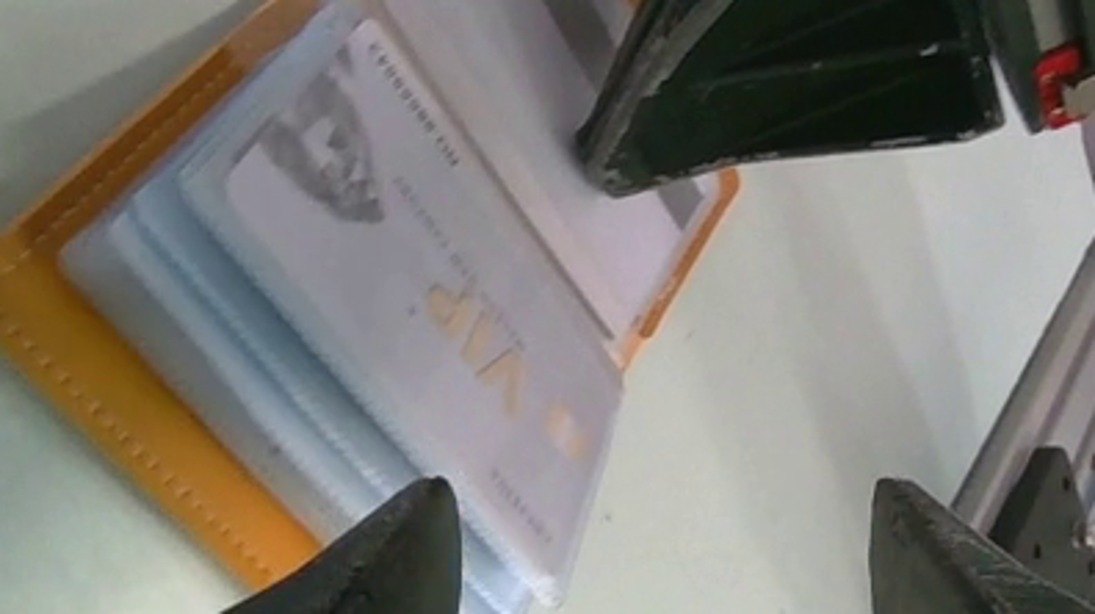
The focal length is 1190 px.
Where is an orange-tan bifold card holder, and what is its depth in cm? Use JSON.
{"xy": [322, 297], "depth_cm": 17.9}
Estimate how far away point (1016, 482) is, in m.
0.423
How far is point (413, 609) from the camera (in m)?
0.119
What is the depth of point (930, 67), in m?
0.216
